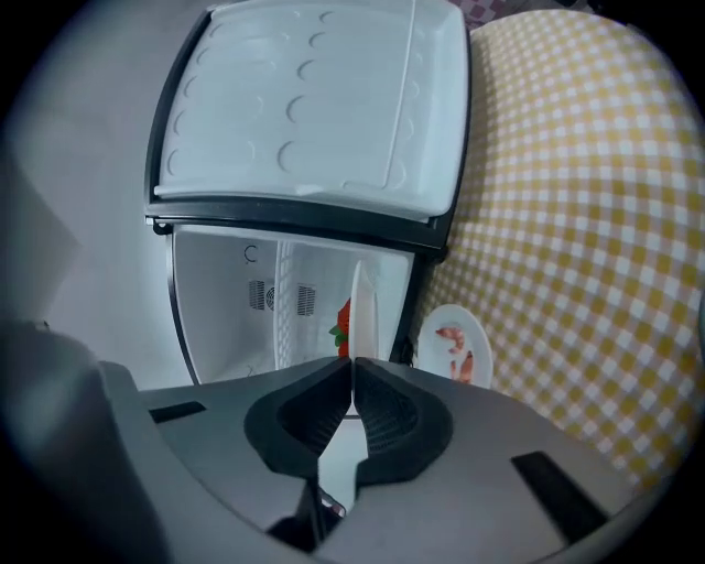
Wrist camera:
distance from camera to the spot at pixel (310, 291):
471 mm
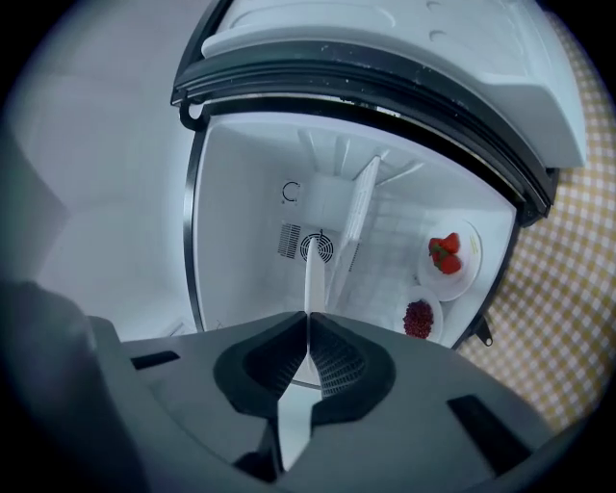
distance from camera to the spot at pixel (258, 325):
79 mm
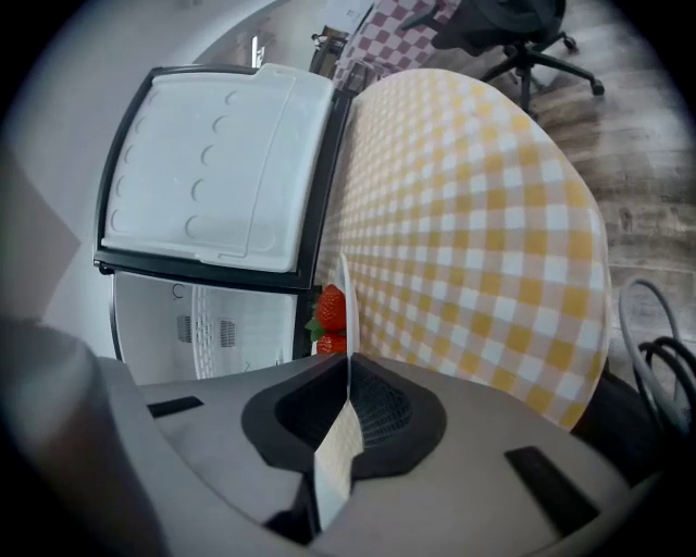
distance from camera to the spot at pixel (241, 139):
178 mm
